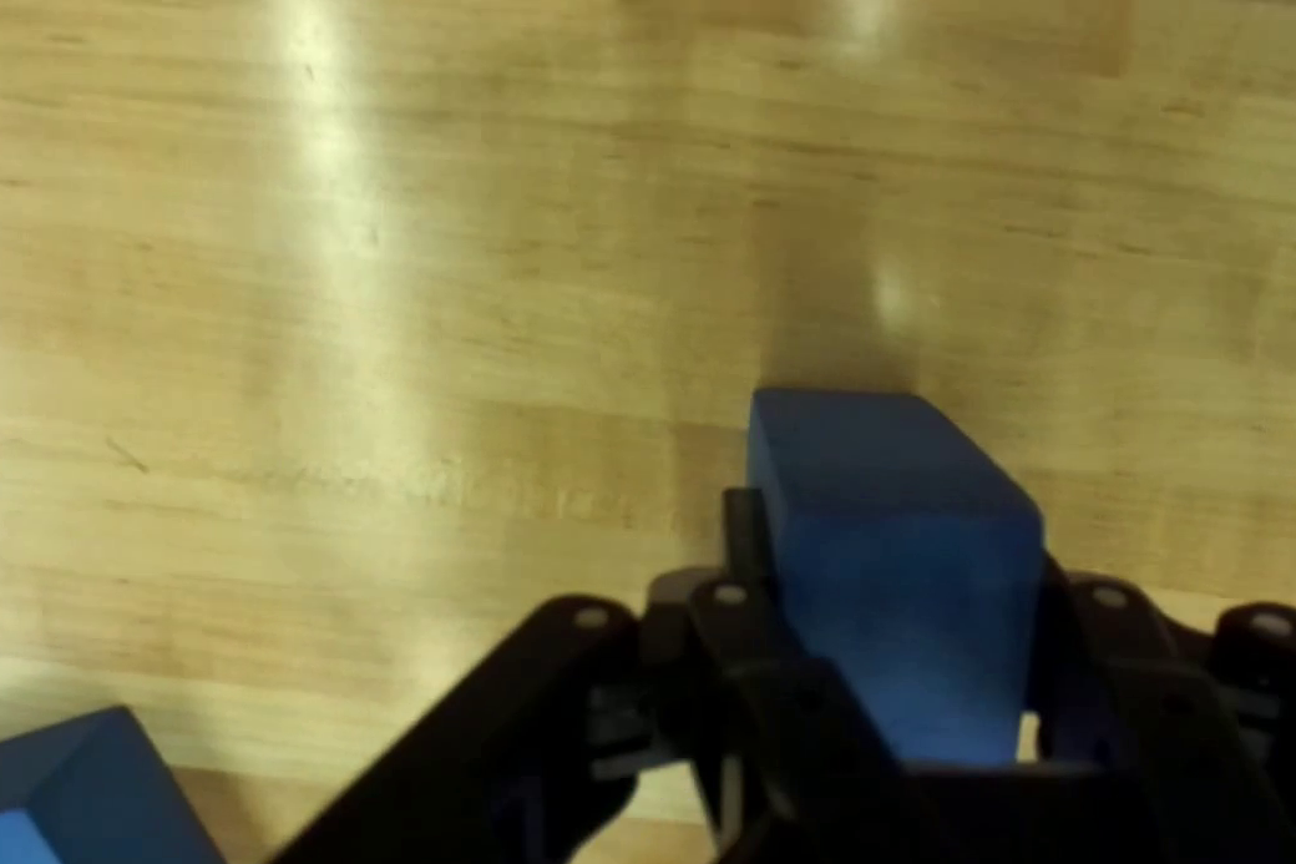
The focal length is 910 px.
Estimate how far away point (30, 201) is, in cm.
19.0
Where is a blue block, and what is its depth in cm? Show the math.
Position in the image: (907, 525)
Opposite edges: (777, 572), (1039, 584)
Apparent size = √((1039 - 777)² + (584 - 572)²) = 262 px
Real size ≈ 3.8 cm
Depth = focal length · real size / apparent size = 910 · 3.8 / 262 = 13.2 cm
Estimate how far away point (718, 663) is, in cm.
10.6
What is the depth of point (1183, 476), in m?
0.204
